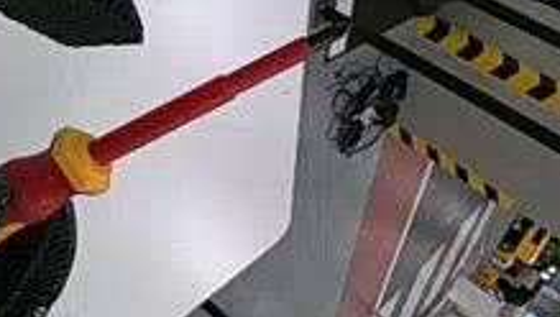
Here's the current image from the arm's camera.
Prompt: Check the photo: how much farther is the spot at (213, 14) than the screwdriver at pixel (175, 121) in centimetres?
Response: about 35.4 centimetres

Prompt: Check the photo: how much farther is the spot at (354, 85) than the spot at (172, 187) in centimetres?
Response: about 186.1 centimetres

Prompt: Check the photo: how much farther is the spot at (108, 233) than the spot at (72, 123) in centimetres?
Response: about 11.2 centimetres

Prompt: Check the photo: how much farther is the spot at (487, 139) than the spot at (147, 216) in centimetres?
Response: about 196.6 centimetres

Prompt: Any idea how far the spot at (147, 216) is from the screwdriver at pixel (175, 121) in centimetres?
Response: about 46.8 centimetres

